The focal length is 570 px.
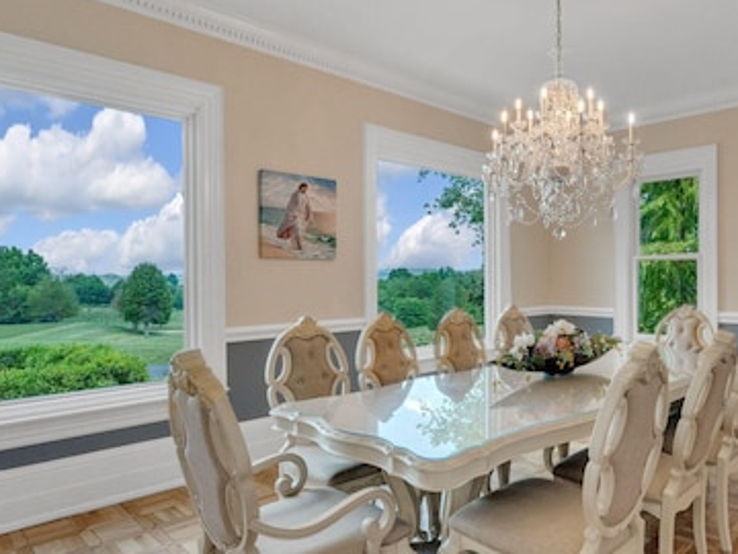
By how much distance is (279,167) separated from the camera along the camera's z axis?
154 inches

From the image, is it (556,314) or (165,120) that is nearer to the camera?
(165,120)

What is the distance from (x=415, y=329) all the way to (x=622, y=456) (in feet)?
11.0

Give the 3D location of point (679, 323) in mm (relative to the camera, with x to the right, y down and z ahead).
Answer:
(2073, 309, 3516)

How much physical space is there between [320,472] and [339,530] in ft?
2.11

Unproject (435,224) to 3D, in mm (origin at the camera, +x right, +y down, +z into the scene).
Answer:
(624, -469, 5065)

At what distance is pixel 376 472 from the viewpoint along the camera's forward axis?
2.40 m

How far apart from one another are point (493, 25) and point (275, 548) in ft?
10.2

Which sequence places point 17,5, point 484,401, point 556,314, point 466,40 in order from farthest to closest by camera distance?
point 556,314 > point 466,40 > point 17,5 > point 484,401

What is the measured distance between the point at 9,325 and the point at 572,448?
3414 millimetres

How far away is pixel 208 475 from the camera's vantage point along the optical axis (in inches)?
63.1

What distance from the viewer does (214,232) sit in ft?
11.9

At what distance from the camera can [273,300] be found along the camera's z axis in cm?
391

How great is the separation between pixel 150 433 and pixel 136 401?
217 millimetres

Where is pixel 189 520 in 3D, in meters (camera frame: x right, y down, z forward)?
(-0.86, 1.21, 3.07)

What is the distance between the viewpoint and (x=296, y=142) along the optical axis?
158 inches

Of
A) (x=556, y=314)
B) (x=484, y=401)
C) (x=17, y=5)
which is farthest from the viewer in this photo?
(x=556, y=314)

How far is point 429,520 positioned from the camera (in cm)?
254

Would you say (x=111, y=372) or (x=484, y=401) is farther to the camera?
(x=111, y=372)

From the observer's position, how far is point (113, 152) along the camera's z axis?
3511 millimetres

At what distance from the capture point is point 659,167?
4863mm

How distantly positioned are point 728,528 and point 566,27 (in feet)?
9.64

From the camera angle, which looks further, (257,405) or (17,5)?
(257,405)
